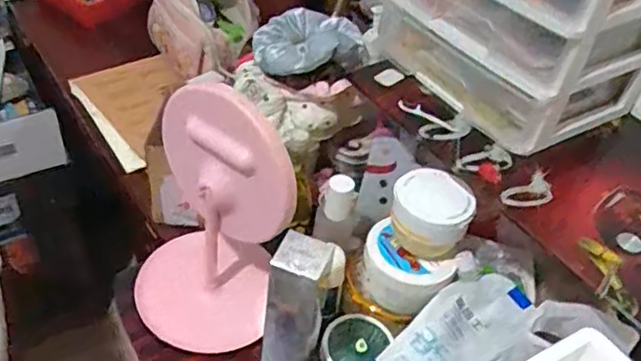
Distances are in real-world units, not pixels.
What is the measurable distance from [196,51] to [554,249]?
60.0 centimetres

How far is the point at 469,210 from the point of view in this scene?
0.621 meters

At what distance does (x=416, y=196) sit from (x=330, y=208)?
3.70 inches

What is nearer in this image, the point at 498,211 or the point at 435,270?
the point at 435,270

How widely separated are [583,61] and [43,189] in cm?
95.4

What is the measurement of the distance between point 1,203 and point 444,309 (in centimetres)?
87.3

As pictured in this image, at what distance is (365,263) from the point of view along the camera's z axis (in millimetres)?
690

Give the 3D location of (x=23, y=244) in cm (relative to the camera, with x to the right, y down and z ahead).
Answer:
(-59.6, 12.8, 120.9)

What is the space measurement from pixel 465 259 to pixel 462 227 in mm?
49

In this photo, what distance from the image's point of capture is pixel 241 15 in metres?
1.003

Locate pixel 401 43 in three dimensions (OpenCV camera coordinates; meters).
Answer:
(0.094, -0.161, 0.749)

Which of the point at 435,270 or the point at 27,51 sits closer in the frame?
the point at 435,270

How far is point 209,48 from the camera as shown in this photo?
0.993 meters

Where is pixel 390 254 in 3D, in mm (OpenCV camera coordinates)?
(73, 77, 667)

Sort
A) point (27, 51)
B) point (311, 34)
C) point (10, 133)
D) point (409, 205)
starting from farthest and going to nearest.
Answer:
point (27, 51) → point (10, 133) → point (311, 34) → point (409, 205)

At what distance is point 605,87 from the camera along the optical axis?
70.4 centimetres

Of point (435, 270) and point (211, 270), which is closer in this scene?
point (435, 270)

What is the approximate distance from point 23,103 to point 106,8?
0.256m

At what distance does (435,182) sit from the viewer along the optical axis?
0.636m

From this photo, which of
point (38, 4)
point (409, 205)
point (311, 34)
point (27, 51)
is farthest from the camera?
point (27, 51)

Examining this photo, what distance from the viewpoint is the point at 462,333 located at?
25.43 inches

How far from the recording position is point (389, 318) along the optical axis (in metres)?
0.703

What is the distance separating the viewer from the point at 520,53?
0.637 metres
